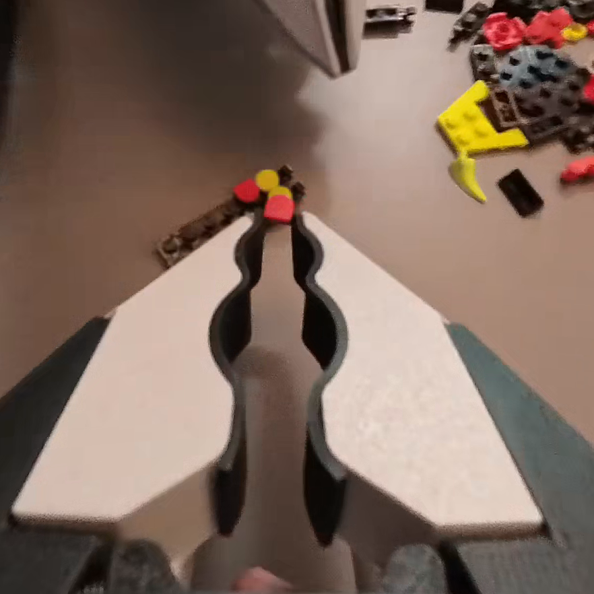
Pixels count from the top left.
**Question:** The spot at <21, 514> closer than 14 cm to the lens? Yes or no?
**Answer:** yes

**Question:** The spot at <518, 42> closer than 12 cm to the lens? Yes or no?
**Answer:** no

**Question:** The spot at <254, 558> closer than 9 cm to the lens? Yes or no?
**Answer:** no

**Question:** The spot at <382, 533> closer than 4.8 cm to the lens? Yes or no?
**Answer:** no

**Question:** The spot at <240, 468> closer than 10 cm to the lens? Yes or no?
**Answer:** yes

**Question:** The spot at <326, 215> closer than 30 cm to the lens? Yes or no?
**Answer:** yes

